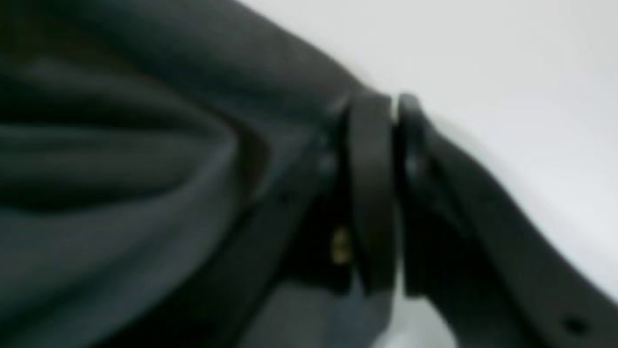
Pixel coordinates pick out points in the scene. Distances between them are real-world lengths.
The segment joining the spot at (226, 293) and the spot at (617, 18) has a length of 4.5 inches.
From the lens, the spot at (226, 293) is about 2.6 inches away.
A string stretched from the spot at (557, 11) to the spot at (551, 273) would measure 3.0 inches.
